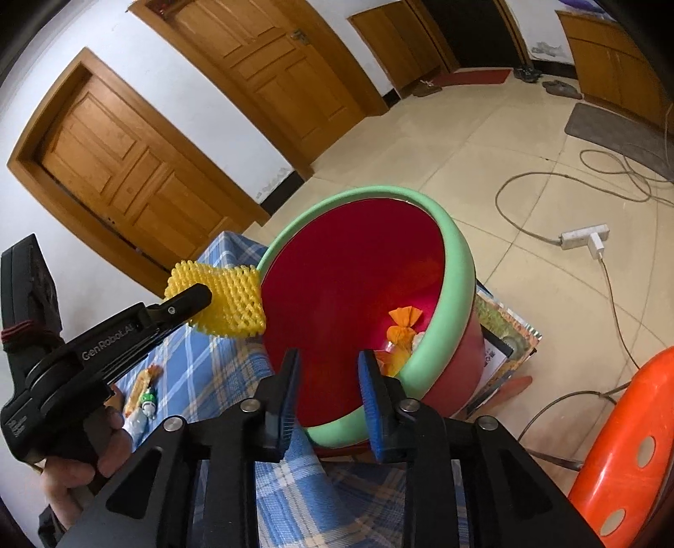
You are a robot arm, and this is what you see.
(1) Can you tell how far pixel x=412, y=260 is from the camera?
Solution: ~0.316 metres
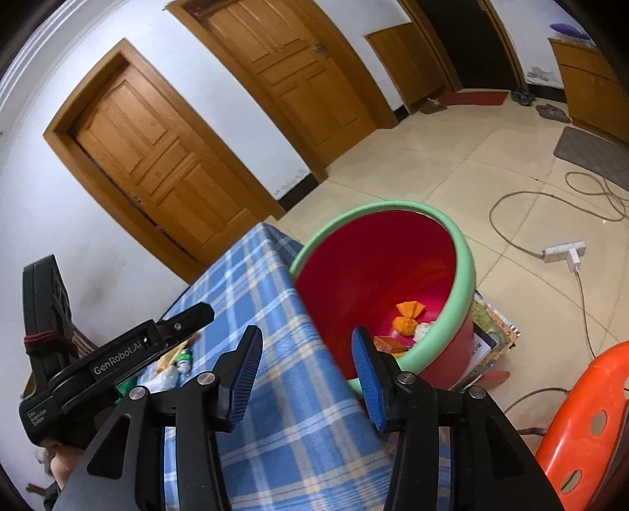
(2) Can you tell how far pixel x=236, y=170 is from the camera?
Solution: ~1.590 metres
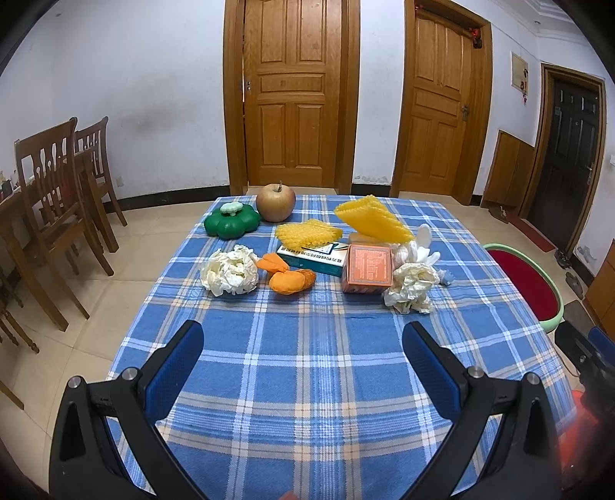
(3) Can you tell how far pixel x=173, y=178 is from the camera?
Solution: ~1.693 metres
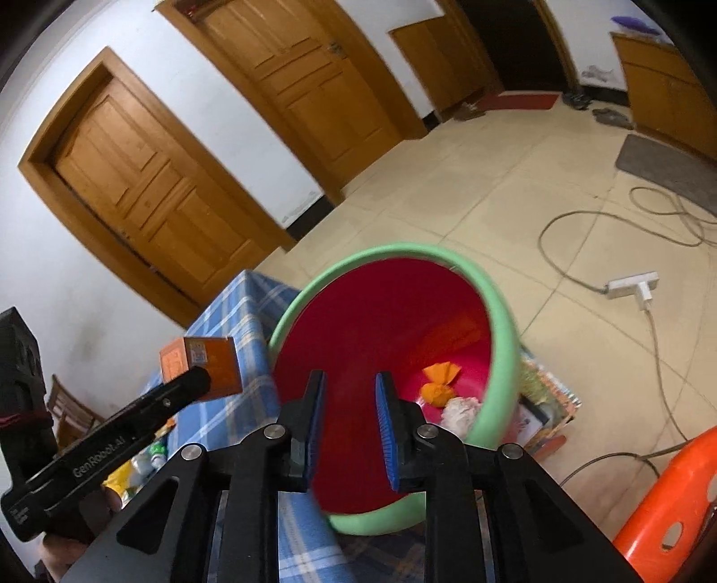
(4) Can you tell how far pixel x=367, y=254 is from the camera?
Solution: ~0.267 metres
